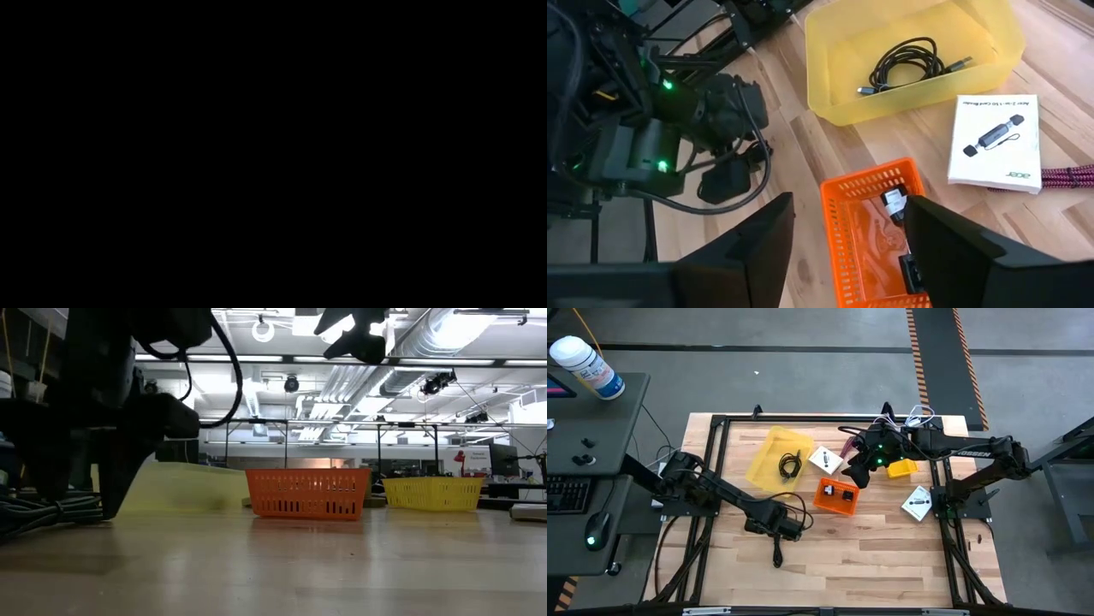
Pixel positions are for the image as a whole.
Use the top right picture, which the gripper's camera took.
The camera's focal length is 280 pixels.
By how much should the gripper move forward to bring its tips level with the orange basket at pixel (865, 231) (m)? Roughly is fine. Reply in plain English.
The forward offset of the orange basket at pixel (865, 231) from the gripper's fingertips along the gripper's pointing direction is 0.19 m.

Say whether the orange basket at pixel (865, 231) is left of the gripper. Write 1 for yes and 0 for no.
0

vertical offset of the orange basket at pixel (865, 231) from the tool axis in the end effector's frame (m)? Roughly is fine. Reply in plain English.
In the gripper frame, the orange basket at pixel (865, 231)'s up/down displacement from the approach line is 0.15 m down.

